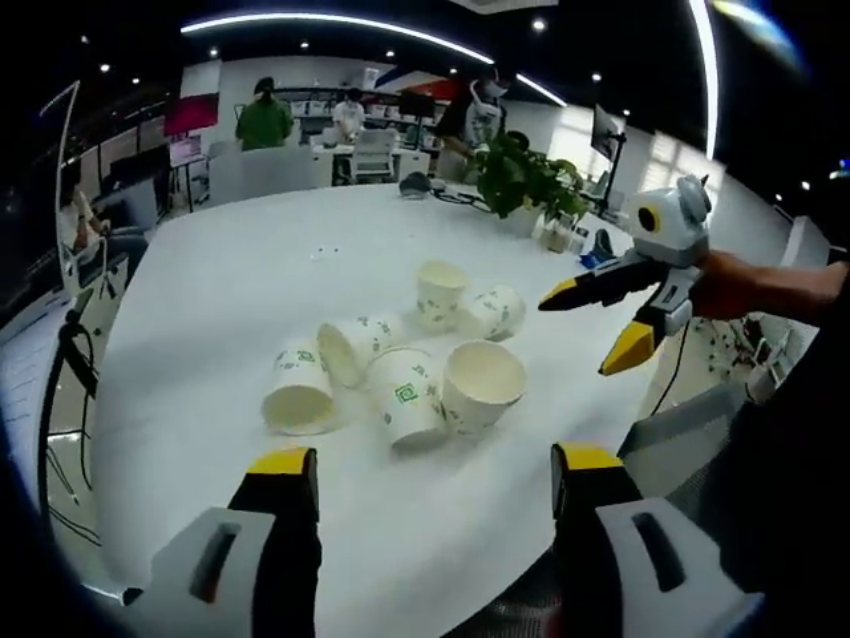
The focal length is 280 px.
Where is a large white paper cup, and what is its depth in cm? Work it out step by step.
Location: (482, 375)
Edges: (483, 340), (483, 429)
Span in pixels = 429 - 340 = 89 px
Actual span ≈ 8.3 cm
Distance = focal length · actual span / span in pixels = 280 · 8.3 / 89 = 26.1 cm
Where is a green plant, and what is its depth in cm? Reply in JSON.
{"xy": [518, 178], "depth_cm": 68.5}
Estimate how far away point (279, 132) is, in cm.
156.6
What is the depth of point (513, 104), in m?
4.935
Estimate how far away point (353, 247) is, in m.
0.580
